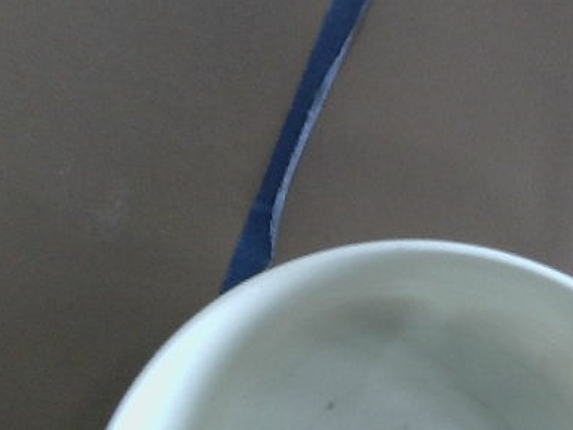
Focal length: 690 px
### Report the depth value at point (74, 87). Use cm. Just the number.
18.8

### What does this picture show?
It shows a close view of a white, round-rimmed container on a brownish surface, with a narrow dark blue strip running up from behind its rim.

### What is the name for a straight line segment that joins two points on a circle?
A straight segment joining two points on a circle is called a chord.

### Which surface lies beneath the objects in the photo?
A plain brownish surface

